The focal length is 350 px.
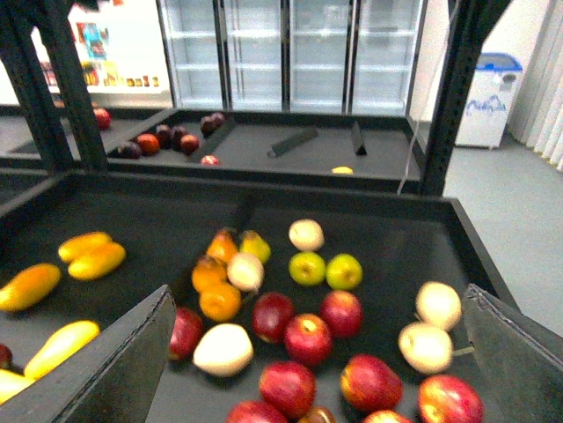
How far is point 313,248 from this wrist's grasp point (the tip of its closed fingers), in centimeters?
73.4

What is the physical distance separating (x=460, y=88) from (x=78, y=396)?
38.30 inches

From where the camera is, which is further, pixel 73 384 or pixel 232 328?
pixel 232 328

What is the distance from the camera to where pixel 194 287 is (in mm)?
723

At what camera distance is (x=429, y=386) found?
0.475m

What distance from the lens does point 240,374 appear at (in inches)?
21.64

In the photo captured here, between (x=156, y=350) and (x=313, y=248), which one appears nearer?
(x=156, y=350)

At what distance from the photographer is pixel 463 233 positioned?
82.2 centimetres

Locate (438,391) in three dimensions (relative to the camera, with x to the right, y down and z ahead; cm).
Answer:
(20.8, 23.3, 46.1)

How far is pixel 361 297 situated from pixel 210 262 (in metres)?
0.320

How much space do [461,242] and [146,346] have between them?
0.870 m

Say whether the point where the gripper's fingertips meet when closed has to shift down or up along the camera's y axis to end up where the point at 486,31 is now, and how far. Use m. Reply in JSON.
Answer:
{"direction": "up", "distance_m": 0.424}

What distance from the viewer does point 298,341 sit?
55.2 cm

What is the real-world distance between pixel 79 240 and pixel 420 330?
75.2 centimetres

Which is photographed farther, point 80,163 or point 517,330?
point 80,163

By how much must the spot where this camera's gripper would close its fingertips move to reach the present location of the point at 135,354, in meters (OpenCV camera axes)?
(-0.041, 0.009, -0.021)

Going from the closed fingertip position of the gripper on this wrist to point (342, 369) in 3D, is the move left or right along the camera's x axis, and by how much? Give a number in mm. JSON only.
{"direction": "right", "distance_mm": 90}

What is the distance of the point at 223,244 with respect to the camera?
77.9cm

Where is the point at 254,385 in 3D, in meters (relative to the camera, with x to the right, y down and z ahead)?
(-0.042, 0.260, 0.535)

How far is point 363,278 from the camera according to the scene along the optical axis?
767 millimetres

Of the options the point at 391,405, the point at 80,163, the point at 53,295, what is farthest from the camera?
the point at 80,163

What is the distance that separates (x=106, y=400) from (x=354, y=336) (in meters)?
0.606

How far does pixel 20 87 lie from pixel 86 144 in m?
0.217

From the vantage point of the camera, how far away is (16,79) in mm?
965

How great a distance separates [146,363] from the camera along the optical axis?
0.276 ft

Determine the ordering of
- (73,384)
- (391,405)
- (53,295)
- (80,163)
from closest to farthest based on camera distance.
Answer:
(73,384)
(391,405)
(53,295)
(80,163)

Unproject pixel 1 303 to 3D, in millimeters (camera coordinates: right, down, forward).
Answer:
(-533, 167, 658)
